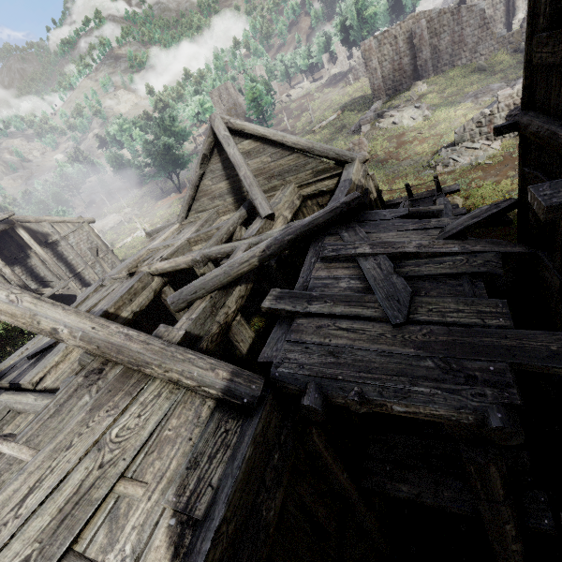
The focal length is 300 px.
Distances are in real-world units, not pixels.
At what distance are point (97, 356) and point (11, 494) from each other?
1586 mm

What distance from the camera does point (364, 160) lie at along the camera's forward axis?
11.5 metres

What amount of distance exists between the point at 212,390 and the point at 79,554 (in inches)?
65.8

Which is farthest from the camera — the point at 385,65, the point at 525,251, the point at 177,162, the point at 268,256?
the point at 177,162

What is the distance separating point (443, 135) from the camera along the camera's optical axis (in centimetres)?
2140

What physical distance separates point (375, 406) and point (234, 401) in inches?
63.5

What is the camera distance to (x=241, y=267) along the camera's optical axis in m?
6.53

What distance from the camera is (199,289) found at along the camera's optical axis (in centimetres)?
653

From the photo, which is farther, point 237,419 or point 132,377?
point 132,377

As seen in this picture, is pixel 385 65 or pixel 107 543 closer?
pixel 107 543

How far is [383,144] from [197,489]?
25874 millimetres

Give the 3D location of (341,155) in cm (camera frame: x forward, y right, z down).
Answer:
(1023, 208, -434)

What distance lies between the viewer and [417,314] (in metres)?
4.01

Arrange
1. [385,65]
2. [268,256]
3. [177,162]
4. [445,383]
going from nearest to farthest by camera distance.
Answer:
[445,383], [268,256], [385,65], [177,162]

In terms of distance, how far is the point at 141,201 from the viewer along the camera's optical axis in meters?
70.1

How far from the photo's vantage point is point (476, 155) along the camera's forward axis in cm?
1701

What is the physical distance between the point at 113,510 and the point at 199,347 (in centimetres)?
324

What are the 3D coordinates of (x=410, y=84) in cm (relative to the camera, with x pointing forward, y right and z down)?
(3279, 1439, -2178)

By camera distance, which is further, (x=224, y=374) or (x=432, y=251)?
(x=432, y=251)

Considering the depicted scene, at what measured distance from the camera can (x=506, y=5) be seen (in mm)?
32720

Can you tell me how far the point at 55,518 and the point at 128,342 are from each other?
5.59 ft

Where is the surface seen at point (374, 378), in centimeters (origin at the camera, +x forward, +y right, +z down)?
(347, 108, 113)

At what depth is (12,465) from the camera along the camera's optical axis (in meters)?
3.05
